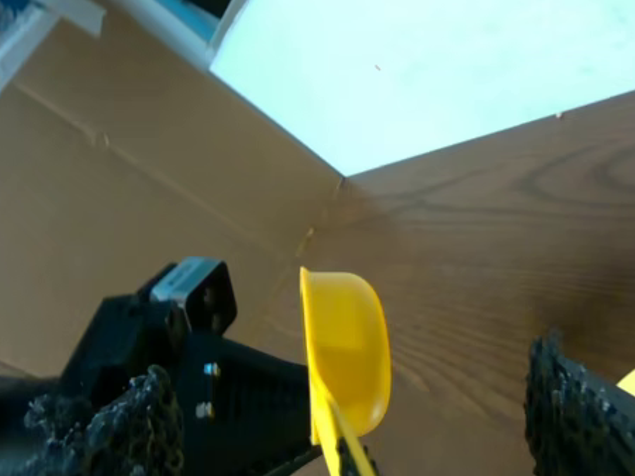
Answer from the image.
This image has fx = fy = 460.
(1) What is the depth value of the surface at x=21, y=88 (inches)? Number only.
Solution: 29.0
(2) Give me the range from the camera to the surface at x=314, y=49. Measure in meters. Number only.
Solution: 0.654
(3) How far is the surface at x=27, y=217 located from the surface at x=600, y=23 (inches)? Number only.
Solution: 31.8
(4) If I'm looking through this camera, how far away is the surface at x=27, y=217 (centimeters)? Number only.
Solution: 73.9
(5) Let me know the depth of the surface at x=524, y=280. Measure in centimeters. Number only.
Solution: 41.8
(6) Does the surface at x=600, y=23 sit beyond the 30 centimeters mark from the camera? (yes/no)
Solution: yes
